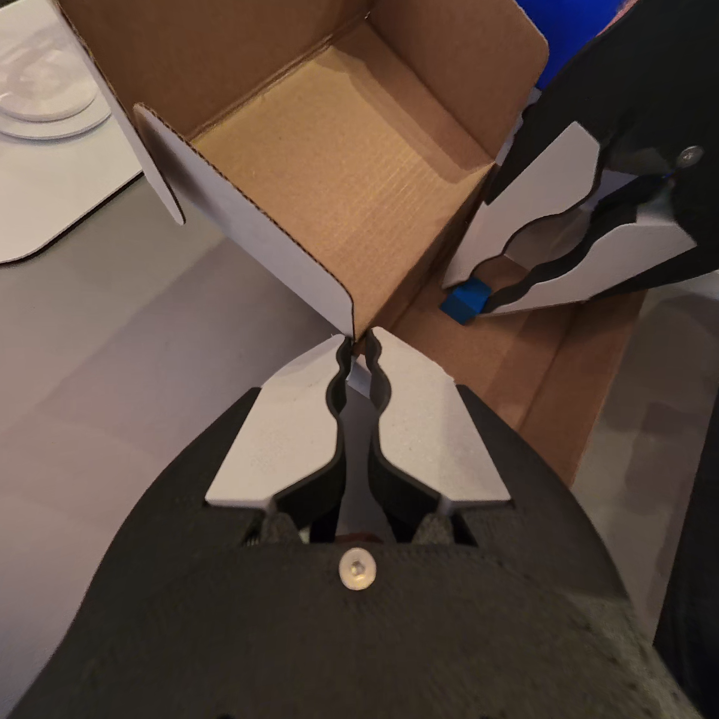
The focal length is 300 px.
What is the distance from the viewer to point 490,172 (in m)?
0.18

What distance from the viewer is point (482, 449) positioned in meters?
0.07

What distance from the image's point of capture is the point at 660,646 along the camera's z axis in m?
0.17

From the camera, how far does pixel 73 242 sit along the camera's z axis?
18.1cm

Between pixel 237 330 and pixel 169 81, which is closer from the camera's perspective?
pixel 169 81

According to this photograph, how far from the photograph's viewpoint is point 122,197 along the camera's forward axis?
194 mm

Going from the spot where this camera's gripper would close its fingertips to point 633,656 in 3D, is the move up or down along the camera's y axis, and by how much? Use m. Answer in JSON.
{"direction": "down", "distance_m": 0.053}

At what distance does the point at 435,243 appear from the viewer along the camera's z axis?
163 mm

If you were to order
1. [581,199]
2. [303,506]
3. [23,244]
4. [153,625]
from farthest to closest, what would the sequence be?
1. [23,244]
2. [581,199]
3. [303,506]
4. [153,625]

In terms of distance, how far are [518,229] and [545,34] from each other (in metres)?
0.26

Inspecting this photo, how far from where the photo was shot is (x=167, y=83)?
0.10 m

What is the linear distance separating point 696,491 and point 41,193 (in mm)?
447

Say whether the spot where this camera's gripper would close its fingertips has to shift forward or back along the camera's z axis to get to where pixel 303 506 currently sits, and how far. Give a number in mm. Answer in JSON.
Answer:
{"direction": "back", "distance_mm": 75}

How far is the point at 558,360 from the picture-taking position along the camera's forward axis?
0.634 ft

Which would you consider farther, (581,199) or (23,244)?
(23,244)

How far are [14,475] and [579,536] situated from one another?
22.5 cm

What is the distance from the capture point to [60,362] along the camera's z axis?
16.1 cm

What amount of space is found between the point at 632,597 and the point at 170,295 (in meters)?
0.32

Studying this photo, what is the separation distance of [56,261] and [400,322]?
0.21 m

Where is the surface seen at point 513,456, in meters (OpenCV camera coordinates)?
(0.037, 0.023, 0.072)

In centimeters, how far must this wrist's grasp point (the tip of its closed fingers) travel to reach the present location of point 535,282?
9.5

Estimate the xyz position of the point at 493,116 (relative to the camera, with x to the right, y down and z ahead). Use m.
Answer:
(0.071, -0.130, 0.162)

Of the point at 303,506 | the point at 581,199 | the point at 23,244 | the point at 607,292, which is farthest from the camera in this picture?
the point at 23,244

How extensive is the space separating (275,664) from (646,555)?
0.24m

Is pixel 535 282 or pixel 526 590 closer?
pixel 526 590

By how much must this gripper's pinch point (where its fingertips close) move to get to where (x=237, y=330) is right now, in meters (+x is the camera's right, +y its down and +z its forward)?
(-0.073, -0.007, 0.038)

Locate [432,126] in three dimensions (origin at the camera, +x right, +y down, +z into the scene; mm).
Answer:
(40, -127, 164)
